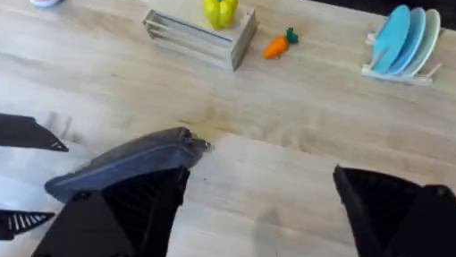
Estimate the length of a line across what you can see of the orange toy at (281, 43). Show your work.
Real size ~ 7.6 cm
Edges: (263, 57), (295, 33)
Size in pixels = sqrt((295 - 263)**2 + (57 - 33)**2) = 40 px
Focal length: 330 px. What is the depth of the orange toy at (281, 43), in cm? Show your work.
Distance = focal length * real size / size in pixels = 330 * 7.6 / 40 = 62.7 cm
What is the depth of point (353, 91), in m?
0.620
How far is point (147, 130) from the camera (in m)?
0.610
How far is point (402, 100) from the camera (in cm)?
61.2
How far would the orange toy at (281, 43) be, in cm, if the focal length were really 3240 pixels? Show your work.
Distance = focal length * real size / size in pixels = 3240 * 7.6 / 40 = 615.6 cm
